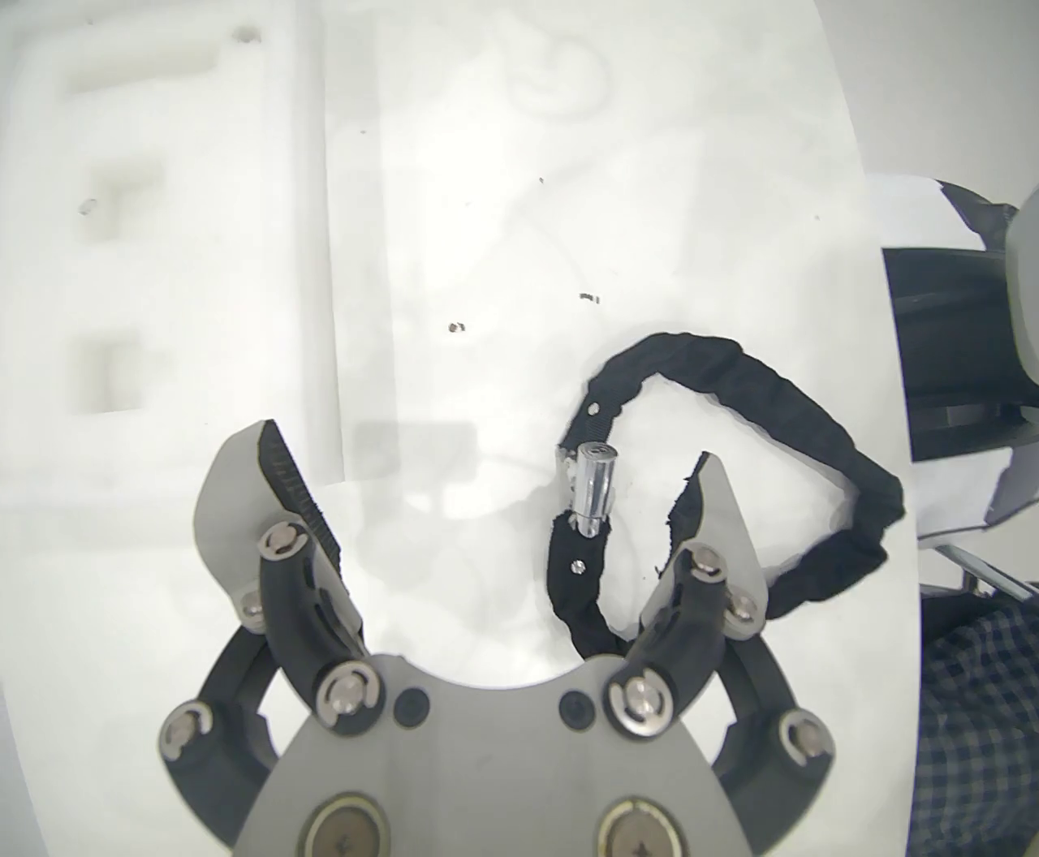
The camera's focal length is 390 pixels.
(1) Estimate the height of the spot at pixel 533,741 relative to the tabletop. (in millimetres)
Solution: around 167 mm
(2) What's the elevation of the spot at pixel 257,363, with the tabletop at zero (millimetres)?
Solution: around 29 mm
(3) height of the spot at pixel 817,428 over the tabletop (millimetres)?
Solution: around 15 mm
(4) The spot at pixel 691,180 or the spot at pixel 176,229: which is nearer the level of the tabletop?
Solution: the spot at pixel 691,180
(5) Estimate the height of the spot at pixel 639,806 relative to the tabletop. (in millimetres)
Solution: around 175 mm
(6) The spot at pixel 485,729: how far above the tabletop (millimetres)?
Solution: around 166 mm
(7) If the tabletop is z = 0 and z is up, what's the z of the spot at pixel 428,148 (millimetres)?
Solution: around 0 mm
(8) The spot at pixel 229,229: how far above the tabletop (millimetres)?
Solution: around 27 mm
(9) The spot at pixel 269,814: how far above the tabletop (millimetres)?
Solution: around 173 mm
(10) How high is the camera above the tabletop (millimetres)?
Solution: around 223 mm
